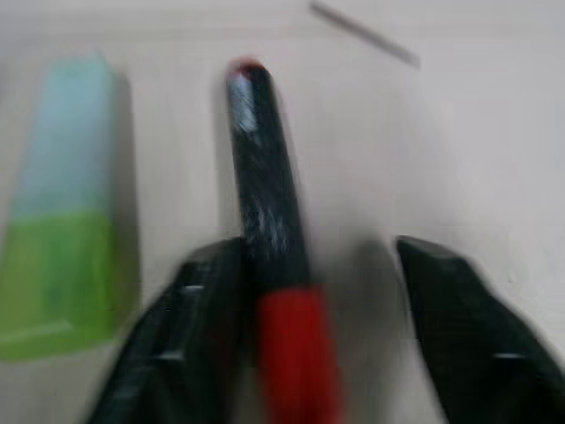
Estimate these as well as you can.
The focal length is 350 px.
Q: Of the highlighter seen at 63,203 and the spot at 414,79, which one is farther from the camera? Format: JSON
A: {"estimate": "spot at 414,79"}
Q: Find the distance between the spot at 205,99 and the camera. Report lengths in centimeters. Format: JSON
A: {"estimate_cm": 13.2}
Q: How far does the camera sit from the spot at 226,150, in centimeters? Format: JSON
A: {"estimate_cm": 11.9}
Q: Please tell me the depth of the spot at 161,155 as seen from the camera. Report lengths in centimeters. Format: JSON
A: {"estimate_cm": 11.8}
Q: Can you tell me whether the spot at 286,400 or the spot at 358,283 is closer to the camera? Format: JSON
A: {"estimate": "spot at 286,400"}
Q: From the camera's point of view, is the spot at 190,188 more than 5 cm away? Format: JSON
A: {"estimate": true}
